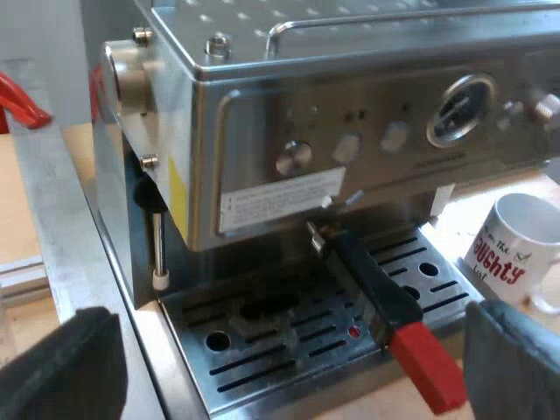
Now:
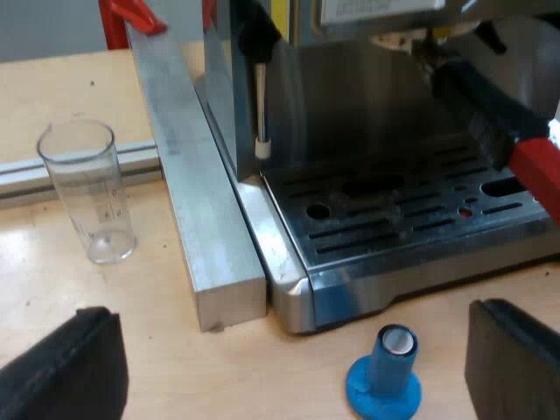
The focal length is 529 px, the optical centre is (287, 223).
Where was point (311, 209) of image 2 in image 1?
[210, 339]
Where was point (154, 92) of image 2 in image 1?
[40, 201]
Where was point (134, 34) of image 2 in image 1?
[15, 126]
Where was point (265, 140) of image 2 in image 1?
[163, 273]
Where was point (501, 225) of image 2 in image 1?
hidden
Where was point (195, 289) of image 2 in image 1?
out of view
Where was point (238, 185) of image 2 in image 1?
[135, 313]
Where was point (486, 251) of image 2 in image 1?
[374, 370]
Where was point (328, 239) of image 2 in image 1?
[228, 374]
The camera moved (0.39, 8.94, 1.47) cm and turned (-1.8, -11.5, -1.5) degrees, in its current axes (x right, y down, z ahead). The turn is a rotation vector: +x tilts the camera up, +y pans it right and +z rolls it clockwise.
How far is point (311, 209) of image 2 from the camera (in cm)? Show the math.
Match in image 1: (210, 339)
Lens distortion: small
With the camera's turn undone = (210, 339) rotated by (1.8, 11.5, 1.5) degrees = (314, 320)
Disparity in y = 320 - 209 = 111 px
Pixels from centre = 320 - 223 = 97 px
Depth = (focal length · move down - pixels from centre · move ahead) / disparity = (529 · 8.94 - 97 · 1.47) / 111 = (4729.26 - 142.59) / 111 = 4586.67 / 111 = 41.3 cm
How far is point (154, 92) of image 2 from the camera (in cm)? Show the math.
Match in image 1: (40, 201)
Lens distortion: small
With the camera's turn undone = (40, 201) rotated by (1.8, 11.5, 1.5) degrees = (160, 182)
Disparity in y = 182 - 92 = 90 px
Pixels from centre = 182 - 223 = -41 px
Depth = (focal length · move down - pixels from centre · move ahead) / disparity = (529 · 8.94 - (-41) · 1.47) / 90 = (4729.26 - (-60.27)) / 90 = 4789.53 / 90 = 53.2 cm
